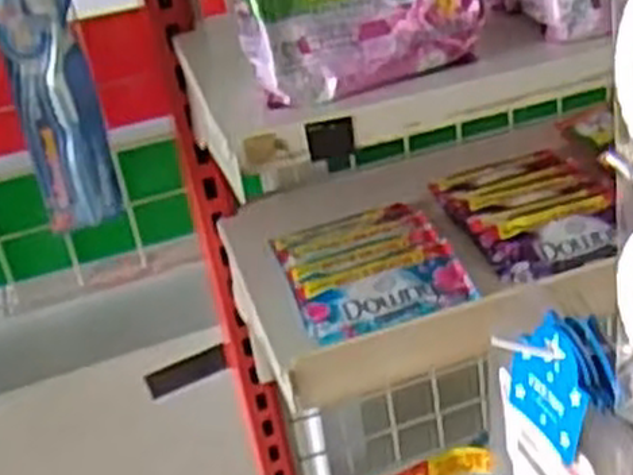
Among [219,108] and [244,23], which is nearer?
[244,23]

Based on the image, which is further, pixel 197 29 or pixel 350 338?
pixel 197 29

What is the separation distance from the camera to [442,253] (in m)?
0.726

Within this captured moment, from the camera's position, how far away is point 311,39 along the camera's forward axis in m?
0.608

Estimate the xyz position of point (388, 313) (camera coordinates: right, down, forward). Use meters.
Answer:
(0.049, 0.051, 0.688)

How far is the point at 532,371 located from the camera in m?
0.391

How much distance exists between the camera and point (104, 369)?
1462mm

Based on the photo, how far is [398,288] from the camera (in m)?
0.701

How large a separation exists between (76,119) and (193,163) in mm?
128

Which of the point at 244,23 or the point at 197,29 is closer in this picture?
the point at 244,23

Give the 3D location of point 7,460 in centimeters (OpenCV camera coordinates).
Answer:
(-43.6, 31.8, 151.0)

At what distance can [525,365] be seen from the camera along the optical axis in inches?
15.64

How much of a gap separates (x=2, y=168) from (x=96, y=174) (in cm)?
17.3

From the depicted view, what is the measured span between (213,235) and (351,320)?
21.3 centimetres

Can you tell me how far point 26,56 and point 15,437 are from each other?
95.3cm

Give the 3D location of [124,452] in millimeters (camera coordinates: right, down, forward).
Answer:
(-277, 314, 1529)

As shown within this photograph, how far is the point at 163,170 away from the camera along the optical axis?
0.934 meters

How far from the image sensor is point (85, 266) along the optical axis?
3.126 feet

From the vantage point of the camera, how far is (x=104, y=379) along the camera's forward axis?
1.466 m

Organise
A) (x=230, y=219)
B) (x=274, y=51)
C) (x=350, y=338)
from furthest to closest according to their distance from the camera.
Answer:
(x=230, y=219), (x=350, y=338), (x=274, y=51)

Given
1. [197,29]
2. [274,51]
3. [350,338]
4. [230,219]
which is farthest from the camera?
[230,219]

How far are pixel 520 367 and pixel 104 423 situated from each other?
119.3cm

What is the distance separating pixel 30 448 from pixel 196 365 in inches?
19.48
